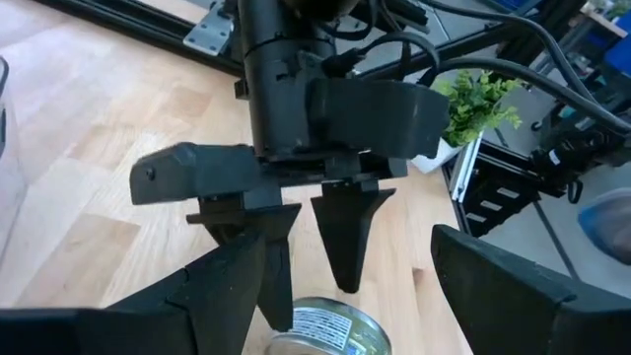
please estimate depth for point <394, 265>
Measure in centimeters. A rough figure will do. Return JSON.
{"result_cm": 36}

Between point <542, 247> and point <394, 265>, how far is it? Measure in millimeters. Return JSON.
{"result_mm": 2084}

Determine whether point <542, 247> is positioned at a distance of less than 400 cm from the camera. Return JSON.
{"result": true}

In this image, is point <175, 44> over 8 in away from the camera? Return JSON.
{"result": true}

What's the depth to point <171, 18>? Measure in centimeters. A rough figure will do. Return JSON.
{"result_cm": 48}

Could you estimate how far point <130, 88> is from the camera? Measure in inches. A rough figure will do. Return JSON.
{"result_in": 15}

